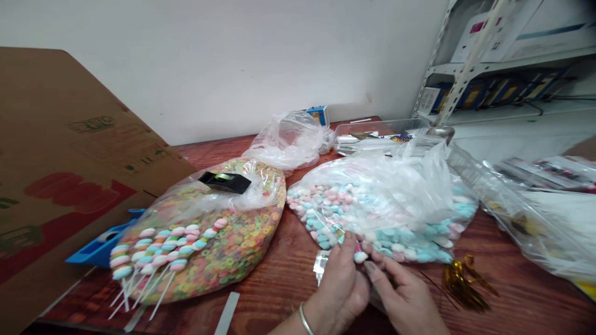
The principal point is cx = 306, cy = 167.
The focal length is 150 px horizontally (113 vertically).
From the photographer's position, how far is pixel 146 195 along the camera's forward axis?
1.913 ft

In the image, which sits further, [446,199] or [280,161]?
[280,161]

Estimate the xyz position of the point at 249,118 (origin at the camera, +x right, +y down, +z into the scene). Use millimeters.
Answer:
(-398, -449, 1015)

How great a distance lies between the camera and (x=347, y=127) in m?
0.800

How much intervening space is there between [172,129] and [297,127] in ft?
3.685

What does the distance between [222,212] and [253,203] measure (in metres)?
0.115

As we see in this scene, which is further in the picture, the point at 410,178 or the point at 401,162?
the point at 401,162

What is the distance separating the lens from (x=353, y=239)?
24.6cm

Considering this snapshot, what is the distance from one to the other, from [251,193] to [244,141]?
2.928 ft

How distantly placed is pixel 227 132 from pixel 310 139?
0.801m

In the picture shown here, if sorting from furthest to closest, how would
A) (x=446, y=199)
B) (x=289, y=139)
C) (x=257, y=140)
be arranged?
(x=257, y=140) → (x=289, y=139) → (x=446, y=199)

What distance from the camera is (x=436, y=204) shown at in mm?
257

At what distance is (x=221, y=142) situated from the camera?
1185 millimetres

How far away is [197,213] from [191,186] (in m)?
0.174

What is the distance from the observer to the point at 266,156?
1.650 feet

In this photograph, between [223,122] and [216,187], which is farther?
[223,122]

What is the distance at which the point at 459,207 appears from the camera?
13.82 inches

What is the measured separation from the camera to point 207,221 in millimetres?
424

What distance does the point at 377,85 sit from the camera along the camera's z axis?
891 mm

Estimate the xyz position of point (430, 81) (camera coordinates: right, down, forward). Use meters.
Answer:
(0.698, -0.642, 0.825)

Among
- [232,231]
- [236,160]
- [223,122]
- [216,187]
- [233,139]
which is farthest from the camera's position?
[233,139]

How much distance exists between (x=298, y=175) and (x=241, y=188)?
0.825 ft

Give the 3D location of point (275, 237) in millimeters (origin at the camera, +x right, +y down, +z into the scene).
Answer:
(-91, 269, 422)
